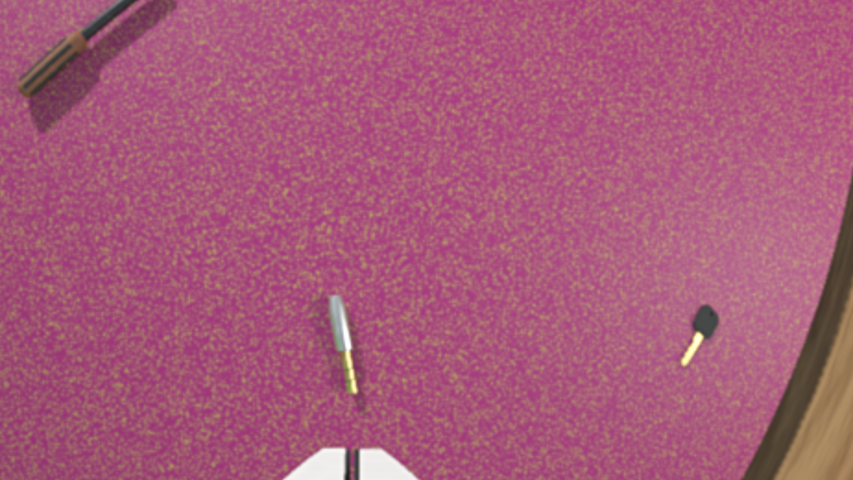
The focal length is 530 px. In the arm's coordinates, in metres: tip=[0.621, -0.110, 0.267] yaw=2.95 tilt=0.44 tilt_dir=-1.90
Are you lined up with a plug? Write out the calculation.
Plug: pixel (342, 338)
Spot straight below the gripper: (335, 355)
Error right in the image ≈ 0.005 m
Error up in the image ≈ 0.012 m
Image right, in the arm's axes = (cos(yaw), sin(yaw)) = (cos(2.95), sin(2.95)) = (-0.982, 0.190)
Image up, in the arm's axes = (-sin(yaw), cos(yaw)) = (-0.190, -0.982)
Move = error right × image right + error up × image up = 0.005 × (-0.982, 0.190) + 0.012 × (-0.190, -0.982) = (-0.007, -0.011) m
New position = tip + move = (0.621, -0.110) + (-0.007, -0.011) = (0.614, -0.121) m
Distance to move = √((-0.007)² + (-0.011)²) = 0.013 m
Lined up (within 0.02 m)? 0.013 < 0.02, so yes
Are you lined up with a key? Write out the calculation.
Key: pixel (702, 329)
Spot straight below the gripper: (335, 355)
Error right in the image ≈ 0.292 m
Error up in the image ≈ 0.009 m
Image right, in the arm's axes = (cos(yaw), sin(yaw)) = (cos(2.95), sin(2.95)) = (-0.982, 0.190)
Image up, in the arm's axes = (-sin(yaw), cos(yaw)) = (-0.190, -0.982)
Move = error right × image right + error up × image up = 0.292 × (-0.982, 0.190) + 0.009 × (-0.190, -0.982) = (-0.288, 0.047) m
New position = tip + move = (0.621, -0.110) + (-0.288, 0.047) = (0.333, -0.063) m
Distance to move = √((-0.288)² + 0.047²) = 0.292 m
Lined up (within 0.02 m)? 0.292 ≥ 0.02, so no
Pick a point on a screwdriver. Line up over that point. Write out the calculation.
Screwdriver: pixel (80, 41)
Spot straight below the gripper: (335, 355)
Error right in the image ≈ -0.186 m
Error up in the image ≈ 0.215 m
Image right, in the arm's axes = (cos(yaw), sin(yaw)) = (cos(2.95), sin(2.95)) = (-0.982, 0.190)
Image up, in the arm's axes = (-sin(yaw), cos(yaw)) = (-0.190, -0.982)
Move = error right × image right + error up × image up = -0.186 × (-0.982, 0.190) + 0.215 × (-0.190, -0.982) = (0.142, -0.246) m
New position = tip + move = (0.621, -0.110) + (0.142, -0.246) = (0.763, -0.356) m
Distance to move = √(0.142² + (-0.246)²) = 0.284 m
Lined up before moving (within 0.02 m)? 0.284 ≥ 0.02, so no
